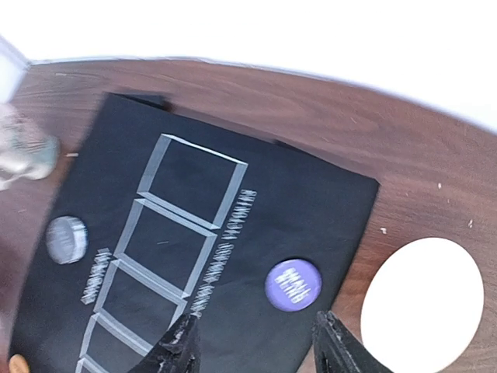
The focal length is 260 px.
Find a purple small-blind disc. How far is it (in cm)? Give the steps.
Position in the image: (293, 281)
Opposite edges: (265, 285), (321, 285)
Span in the image = 321 − 265 = 56 px
Real span ≈ 5.1 cm
Depth = focal length × real span ÷ span in the image = 260 × 5.1 ÷ 56 = 23.7 cm
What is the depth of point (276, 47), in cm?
27.7
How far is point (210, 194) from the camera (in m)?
0.265
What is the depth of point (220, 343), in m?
0.227
